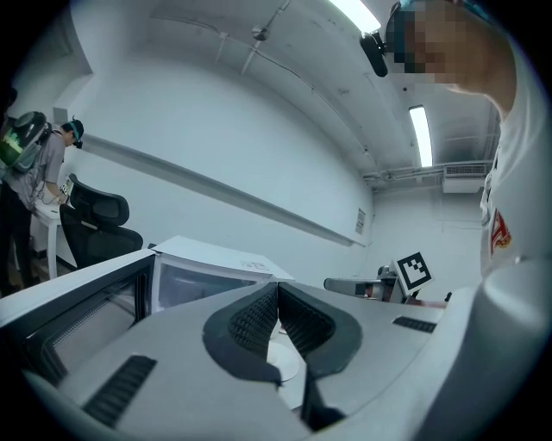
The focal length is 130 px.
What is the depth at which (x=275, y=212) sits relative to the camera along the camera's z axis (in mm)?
1709

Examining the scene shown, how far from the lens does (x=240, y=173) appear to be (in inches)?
51.51

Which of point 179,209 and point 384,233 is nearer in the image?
point 179,209

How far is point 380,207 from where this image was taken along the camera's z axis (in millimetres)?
2905

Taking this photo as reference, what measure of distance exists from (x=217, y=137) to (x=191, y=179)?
1.720 ft

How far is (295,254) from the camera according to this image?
1891 millimetres

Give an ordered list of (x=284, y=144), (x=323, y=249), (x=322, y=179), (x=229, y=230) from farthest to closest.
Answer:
(x=323, y=249)
(x=322, y=179)
(x=284, y=144)
(x=229, y=230)

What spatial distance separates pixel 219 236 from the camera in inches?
53.55

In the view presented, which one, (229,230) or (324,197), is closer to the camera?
(229,230)

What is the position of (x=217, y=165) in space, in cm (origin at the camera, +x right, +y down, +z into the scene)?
(-57.6, -54.0, 118.6)

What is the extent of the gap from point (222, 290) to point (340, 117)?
2.416 metres

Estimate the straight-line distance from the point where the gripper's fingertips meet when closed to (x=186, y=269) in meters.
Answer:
0.310

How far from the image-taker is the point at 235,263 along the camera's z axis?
38.8 centimetres

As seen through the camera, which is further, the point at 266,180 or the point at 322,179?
the point at 322,179

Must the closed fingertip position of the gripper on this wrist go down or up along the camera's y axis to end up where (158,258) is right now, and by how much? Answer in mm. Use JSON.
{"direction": "down", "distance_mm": 45}

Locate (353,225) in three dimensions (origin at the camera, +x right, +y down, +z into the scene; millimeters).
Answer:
(1617, 119, 2470)

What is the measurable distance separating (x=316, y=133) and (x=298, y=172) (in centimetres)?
91.4

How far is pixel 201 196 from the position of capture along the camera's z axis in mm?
1255

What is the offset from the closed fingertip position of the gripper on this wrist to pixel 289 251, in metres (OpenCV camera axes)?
(0.192, 0.402, 1.721)

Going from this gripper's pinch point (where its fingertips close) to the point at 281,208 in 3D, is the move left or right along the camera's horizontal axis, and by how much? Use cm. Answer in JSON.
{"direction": "right", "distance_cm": 6.8}

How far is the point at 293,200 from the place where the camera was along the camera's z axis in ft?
5.467

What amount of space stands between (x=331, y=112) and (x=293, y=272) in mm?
2558

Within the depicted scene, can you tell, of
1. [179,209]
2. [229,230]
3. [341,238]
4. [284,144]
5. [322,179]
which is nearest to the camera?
[179,209]

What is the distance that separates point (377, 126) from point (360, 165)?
98.1cm

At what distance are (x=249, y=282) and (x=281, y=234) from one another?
4.447 feet

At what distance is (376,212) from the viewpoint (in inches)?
117.06

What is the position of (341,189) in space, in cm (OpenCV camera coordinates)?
(124.2, -57.1, 224.2)
